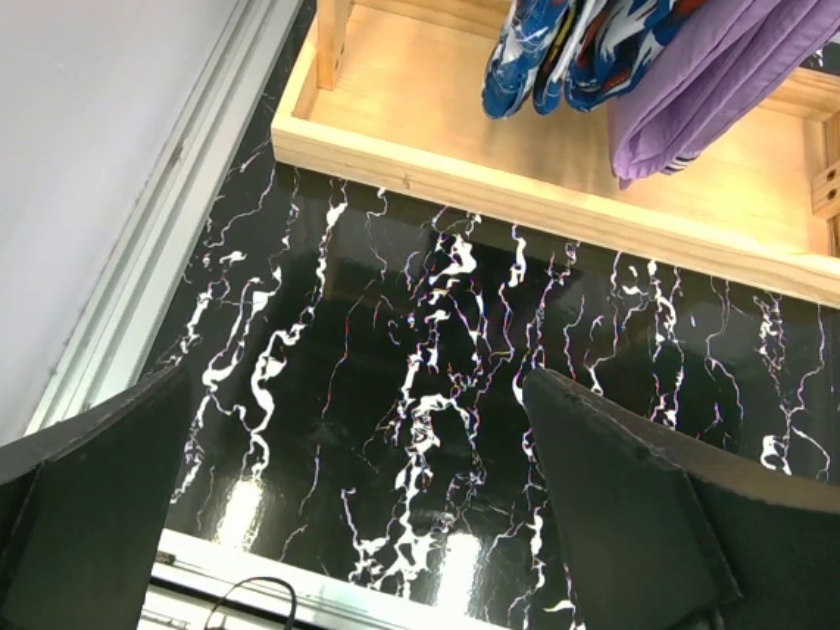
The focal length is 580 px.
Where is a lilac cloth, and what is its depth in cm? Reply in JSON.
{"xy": [773, 12], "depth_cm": 30.5}
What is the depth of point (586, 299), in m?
0.526
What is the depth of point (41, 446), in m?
0.088
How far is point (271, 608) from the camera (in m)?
0.417
